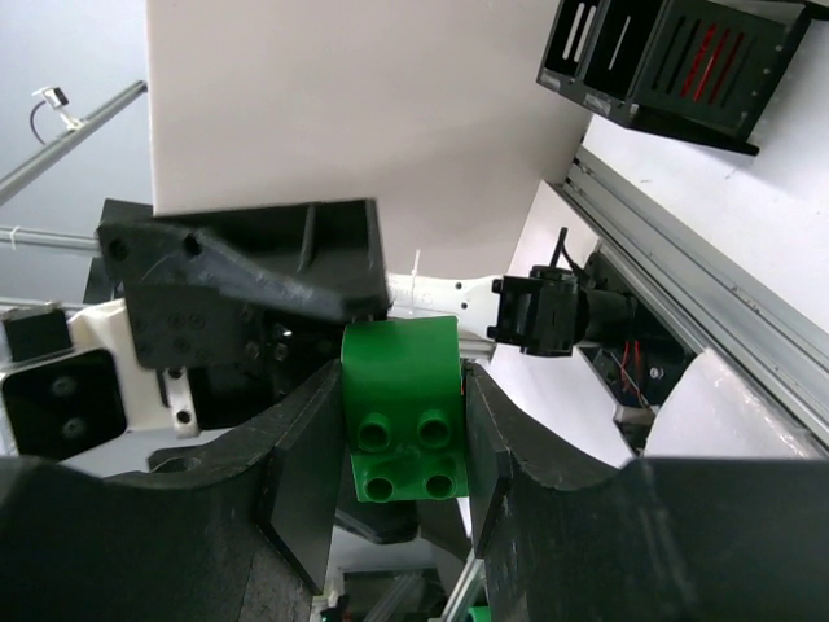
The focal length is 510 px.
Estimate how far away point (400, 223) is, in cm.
76.7
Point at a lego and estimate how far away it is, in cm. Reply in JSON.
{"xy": [402, 408], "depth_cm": 13.0}
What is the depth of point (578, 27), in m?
0.496
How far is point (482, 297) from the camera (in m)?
0.509
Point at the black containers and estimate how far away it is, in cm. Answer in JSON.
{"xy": [674, 52], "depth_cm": 36.4}
